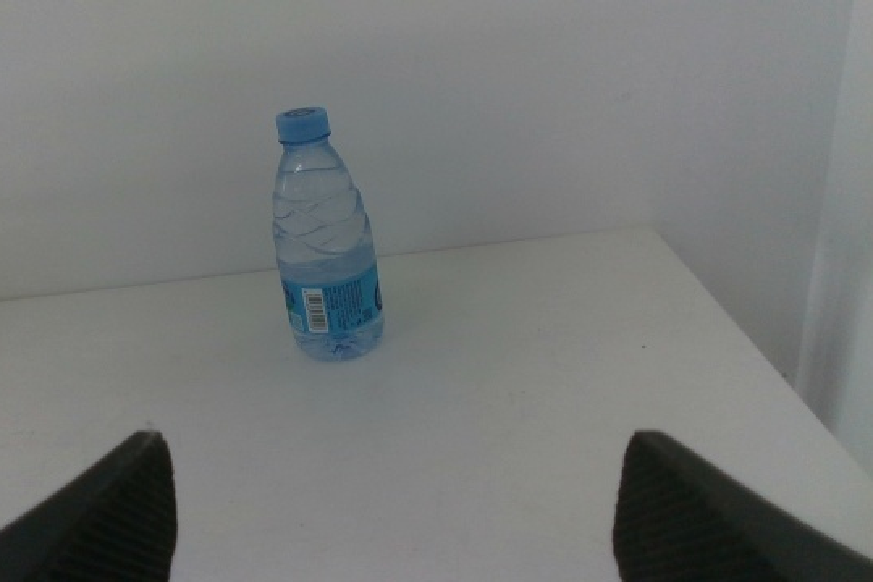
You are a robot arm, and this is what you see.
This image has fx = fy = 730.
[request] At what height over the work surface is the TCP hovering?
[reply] Roughly 0.174 m.
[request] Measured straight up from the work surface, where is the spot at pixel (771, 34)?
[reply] Roughly 0.148 m.
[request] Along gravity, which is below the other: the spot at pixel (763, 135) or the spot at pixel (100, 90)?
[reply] The spot at pixel (763, 135).
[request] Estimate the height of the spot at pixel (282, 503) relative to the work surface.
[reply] Roughly 0.000 m.
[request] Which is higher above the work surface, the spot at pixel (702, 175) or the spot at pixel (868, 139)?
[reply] The spot at pixel (868, 139).
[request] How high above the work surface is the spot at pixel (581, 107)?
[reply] Roughly 0.110 m.
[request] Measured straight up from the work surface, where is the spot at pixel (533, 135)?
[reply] Roughly 0.092 m.
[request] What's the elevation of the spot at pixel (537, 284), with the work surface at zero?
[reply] Roughly 0.000 m.
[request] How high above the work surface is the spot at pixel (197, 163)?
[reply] Roughly 0.100 m.
